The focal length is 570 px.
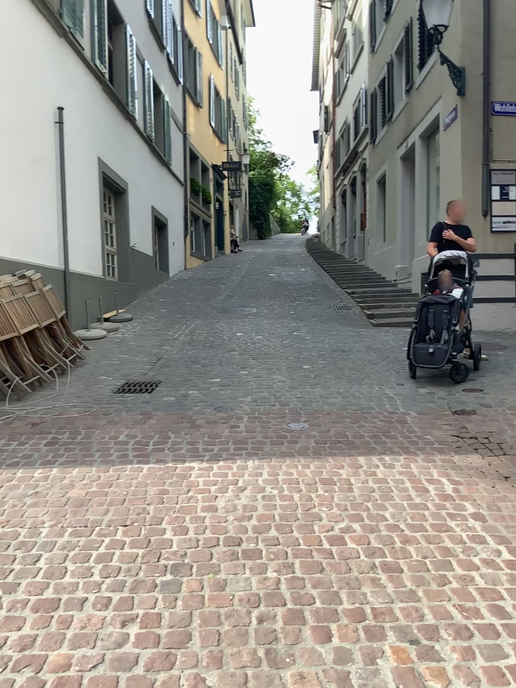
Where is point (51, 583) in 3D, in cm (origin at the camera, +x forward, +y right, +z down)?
(237, -85, 102)

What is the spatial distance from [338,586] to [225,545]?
0.57 meters

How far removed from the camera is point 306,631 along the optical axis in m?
2.09

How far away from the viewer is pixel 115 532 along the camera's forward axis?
9.08 feet

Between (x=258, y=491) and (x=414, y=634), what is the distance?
4.21 feet

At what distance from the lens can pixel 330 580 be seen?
240cm

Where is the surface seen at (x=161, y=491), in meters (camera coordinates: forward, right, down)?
(3.20, -0.53, 0.87)

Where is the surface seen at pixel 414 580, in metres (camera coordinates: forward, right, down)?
(2.40, 0.66, 1.02)

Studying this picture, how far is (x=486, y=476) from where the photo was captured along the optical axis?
3.44 m

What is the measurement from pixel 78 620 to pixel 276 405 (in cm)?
279

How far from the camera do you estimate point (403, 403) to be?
16.0 feet

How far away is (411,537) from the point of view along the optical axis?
274 cm

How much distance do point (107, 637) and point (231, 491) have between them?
4.06 feet

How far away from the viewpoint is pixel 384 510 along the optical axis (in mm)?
2996

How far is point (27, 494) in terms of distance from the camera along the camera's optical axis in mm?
3168

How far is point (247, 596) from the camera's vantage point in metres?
2.29
